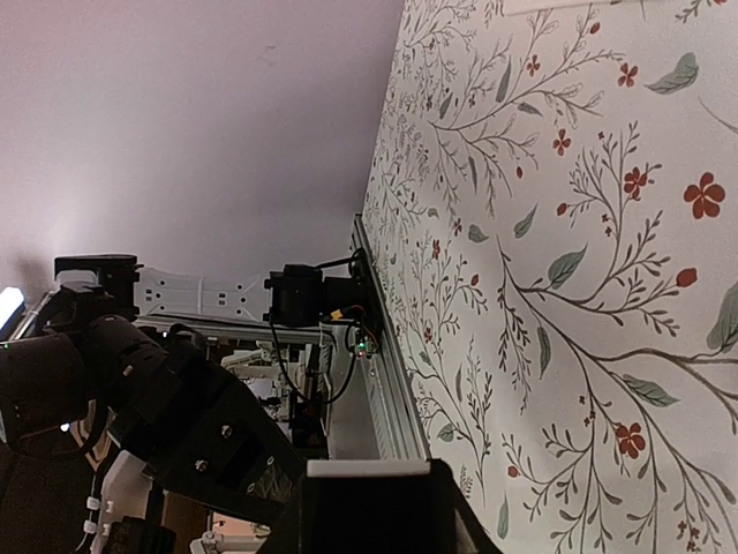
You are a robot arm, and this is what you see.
Input: Need depth of the spot at pixel <114, 216> from the camera. No need to be exact.
Output: I'd estimate 69cm.
Input: In three-dimensional space, how far apart are the spot at pixel <465, 150> and the spot at pixel <142, 52>? No need to be exact.
Output: Just about 59cm.
Input: Give the 3D distance separating the spot at pixel <305, 298> and the spot at pixel <331, 291>. No need to be exact.
Output: It's about 5cm.
Input: Find the depth of the spot at pixel <305, 298>. No need to be exact.
Output: I'd estimate 54cm.
Input: Straight-line distance, the spot at pixel <608, 244> to the spot at pixel <248, 286>? No need to be exact.
Output: Just about 46cm.
